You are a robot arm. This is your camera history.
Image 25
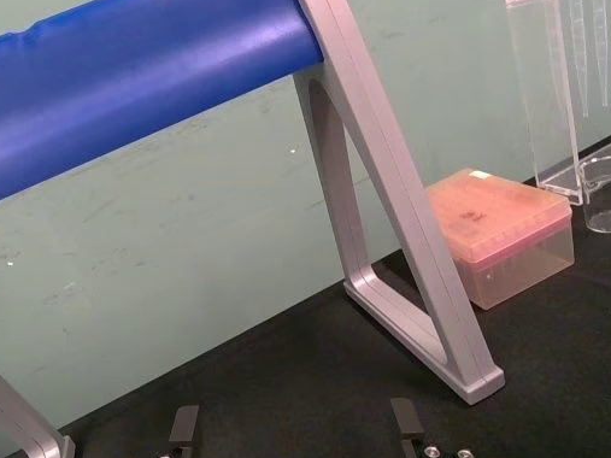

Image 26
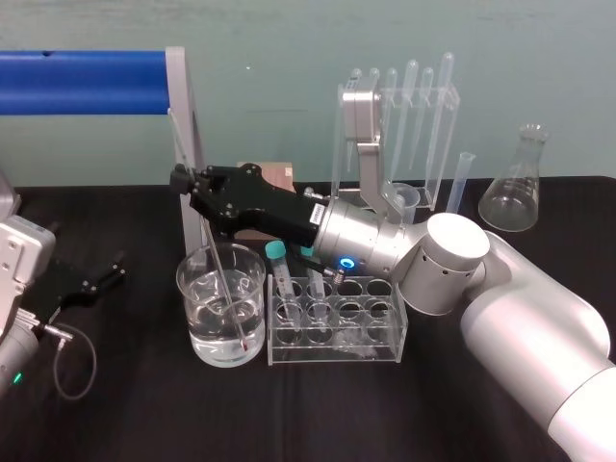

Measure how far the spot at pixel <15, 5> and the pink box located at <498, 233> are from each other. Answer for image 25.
Around 54.1 cm, point to point.
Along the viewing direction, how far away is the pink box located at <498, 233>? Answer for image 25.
That's 29.3 cm.
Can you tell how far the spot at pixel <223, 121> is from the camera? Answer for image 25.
Close to 60.5 cm.
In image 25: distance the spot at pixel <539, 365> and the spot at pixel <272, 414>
Approximately 16.7 cm.
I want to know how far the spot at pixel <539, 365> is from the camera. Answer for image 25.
Estimated at 27.0 cm.
